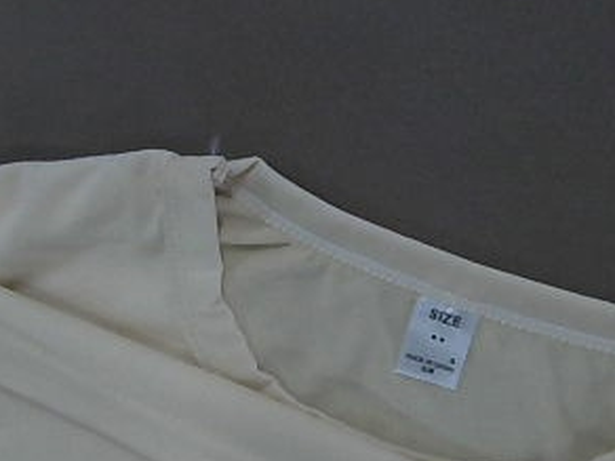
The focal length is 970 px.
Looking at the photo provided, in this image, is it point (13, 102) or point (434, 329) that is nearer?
point (434, 329)

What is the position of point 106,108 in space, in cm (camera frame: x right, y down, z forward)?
(-6.5, -4.0, 32.2)

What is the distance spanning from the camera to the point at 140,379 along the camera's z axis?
0.325 m

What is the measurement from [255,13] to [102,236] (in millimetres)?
88

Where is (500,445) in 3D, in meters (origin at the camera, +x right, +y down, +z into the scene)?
(0.061, 0.068, 0.304)

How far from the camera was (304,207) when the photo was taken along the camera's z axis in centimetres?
30.9

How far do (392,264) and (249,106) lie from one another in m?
0.068

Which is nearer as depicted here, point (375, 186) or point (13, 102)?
point (375, 186)

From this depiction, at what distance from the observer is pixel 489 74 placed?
0.295 m

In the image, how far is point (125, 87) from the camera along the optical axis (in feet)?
1.049

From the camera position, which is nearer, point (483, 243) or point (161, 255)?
point (483, 243)

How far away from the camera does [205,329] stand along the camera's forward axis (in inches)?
12.59

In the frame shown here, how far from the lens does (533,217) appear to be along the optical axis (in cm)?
29.6

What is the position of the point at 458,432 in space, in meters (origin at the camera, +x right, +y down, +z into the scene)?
(0.048, 0.064, 0.306)

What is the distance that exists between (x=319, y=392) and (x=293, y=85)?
0.323 ft

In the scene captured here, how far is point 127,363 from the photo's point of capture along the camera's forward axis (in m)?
0.325

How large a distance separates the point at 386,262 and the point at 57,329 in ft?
0.366

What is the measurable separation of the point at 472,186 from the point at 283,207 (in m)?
0.060

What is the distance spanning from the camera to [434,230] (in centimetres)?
30.3

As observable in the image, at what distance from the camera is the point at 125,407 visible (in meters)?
0.326

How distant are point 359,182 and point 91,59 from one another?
0.095 m
